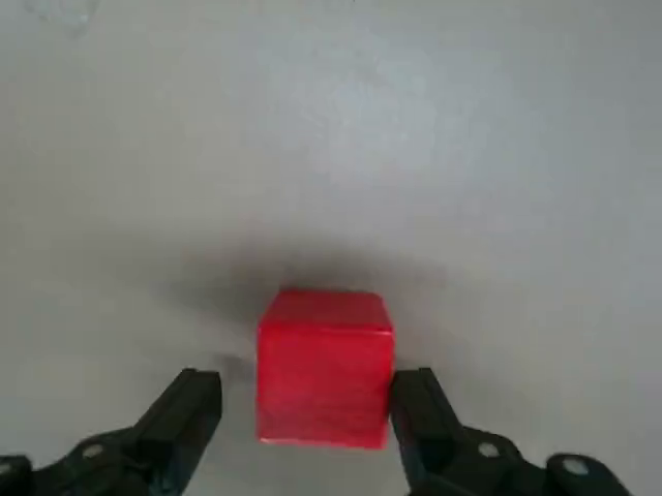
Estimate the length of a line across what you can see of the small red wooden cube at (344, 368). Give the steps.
True size ~ 4.7 cm
Endpoints: (256, 365), (393, 371)
Apparent size = sqrt((393 - 256)**2 + (371 - 365)**2) = 137 px
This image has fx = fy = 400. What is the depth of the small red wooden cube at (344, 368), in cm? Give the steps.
Distance = focal length * true size / apparent size = 400 * 4.7 / 137 = 13.7 cm
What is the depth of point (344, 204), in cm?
18.1
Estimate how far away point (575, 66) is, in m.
0.172
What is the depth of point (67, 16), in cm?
17.2
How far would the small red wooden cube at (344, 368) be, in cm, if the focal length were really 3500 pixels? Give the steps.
Distance = focal length * true size / apparent size = 3500 * 4.7 / 137 = 120.1 cm
